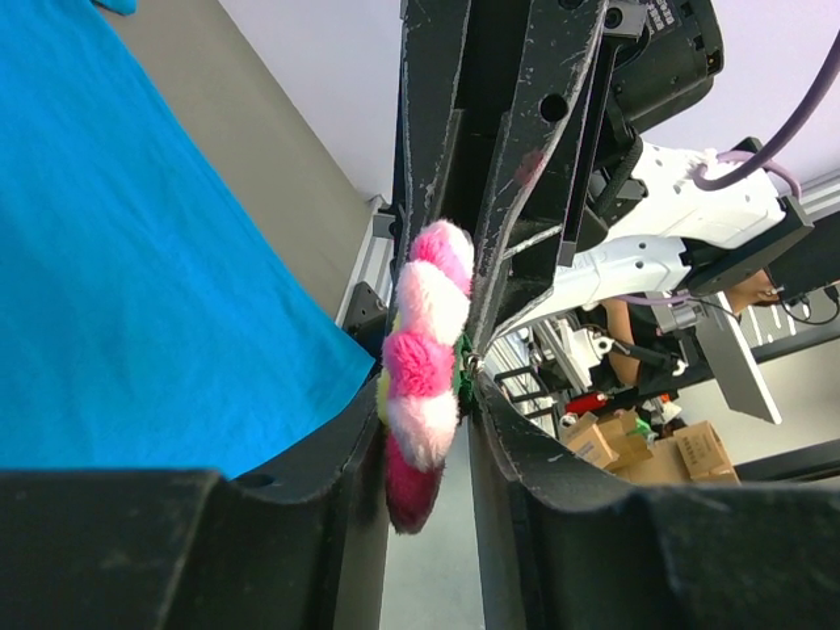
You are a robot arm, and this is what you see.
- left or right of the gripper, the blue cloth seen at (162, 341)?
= left
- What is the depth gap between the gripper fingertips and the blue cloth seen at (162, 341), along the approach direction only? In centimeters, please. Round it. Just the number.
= 12
